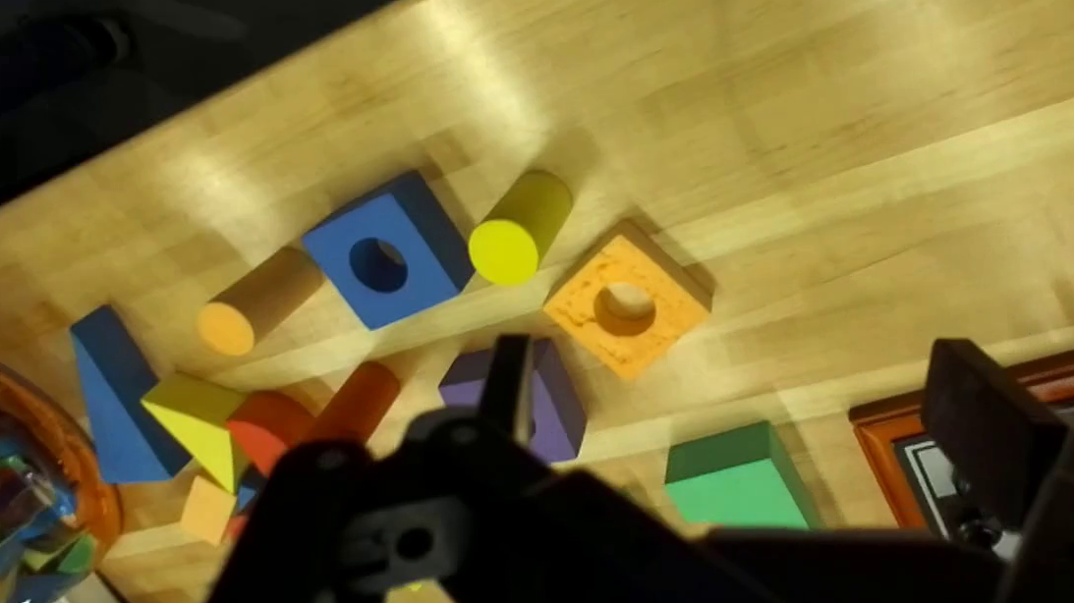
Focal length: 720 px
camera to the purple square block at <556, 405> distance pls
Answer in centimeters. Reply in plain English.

The estimated depth of the purple square block at <556, 405> from the camera is 46.5 centimetres.

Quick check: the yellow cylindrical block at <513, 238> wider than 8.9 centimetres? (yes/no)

No

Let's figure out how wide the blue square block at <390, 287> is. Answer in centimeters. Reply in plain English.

From the image, the width of the blue square block at <390, 287> is estimated at 8.2 centimetres.

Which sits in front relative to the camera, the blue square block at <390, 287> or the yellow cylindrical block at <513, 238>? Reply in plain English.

From the camera's viewpoint, the closer of the blue square block at <390, 287> and the yellow cylindrical block at <513, 238> is the yellow cylindrical block.

